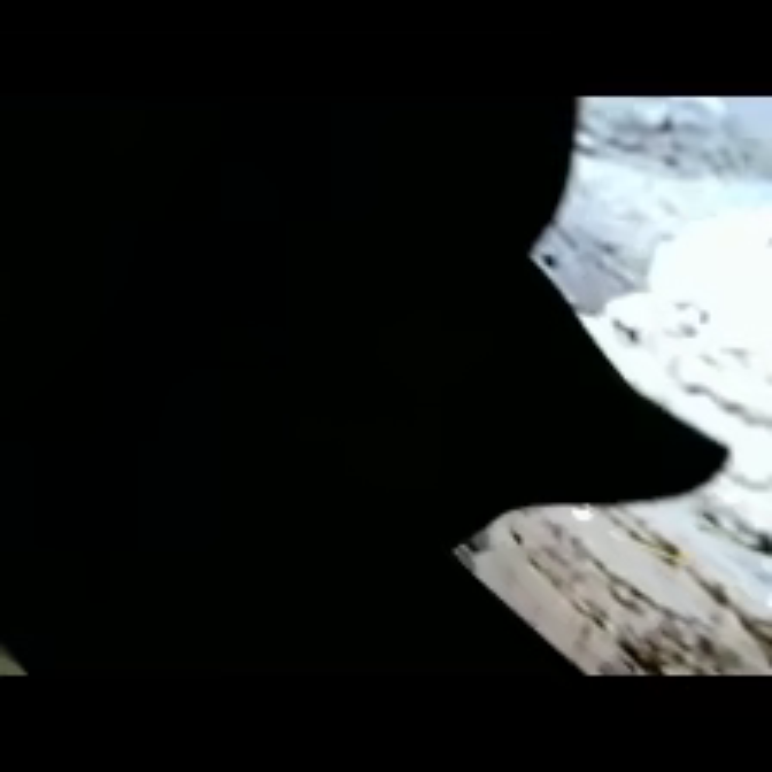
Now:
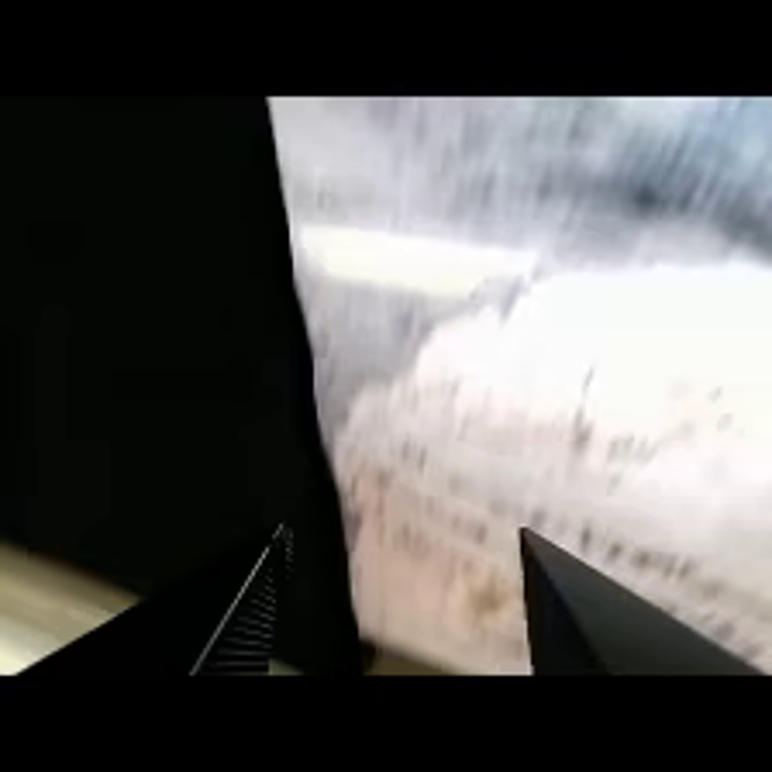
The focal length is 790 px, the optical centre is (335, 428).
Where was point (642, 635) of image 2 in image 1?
on the gripper
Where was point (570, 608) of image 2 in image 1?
on the gripper
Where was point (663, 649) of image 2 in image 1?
on the gripper
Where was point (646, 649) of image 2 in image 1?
on the gripper
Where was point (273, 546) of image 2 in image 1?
on the gripper
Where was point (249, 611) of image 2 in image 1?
on the gripper
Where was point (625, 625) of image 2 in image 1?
on the gripper
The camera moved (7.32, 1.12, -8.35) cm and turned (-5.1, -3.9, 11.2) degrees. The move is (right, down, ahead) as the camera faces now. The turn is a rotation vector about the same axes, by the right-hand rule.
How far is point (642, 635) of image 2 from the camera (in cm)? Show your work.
Same point in image 1: it moves with the camera, so can't triangulate
Depth by eye ~ 11.4 cm
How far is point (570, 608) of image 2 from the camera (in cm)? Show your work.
Same point in image 1: it moves with the camera, so can't triangulate
Depth by eye ~ 12.8 cm
